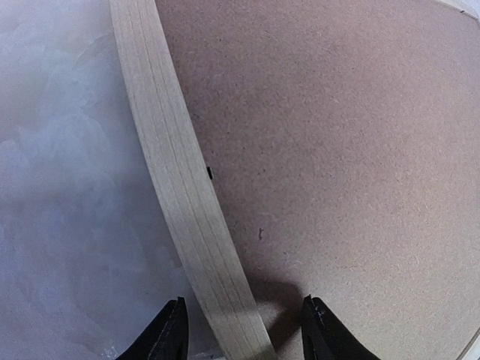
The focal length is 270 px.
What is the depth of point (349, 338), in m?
0.062
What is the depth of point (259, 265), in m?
0.096
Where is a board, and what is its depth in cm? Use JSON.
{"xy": [337, 150], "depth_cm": 10.8}
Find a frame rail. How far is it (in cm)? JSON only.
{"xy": [176, 172], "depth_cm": 8.4}
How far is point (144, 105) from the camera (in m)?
0.083
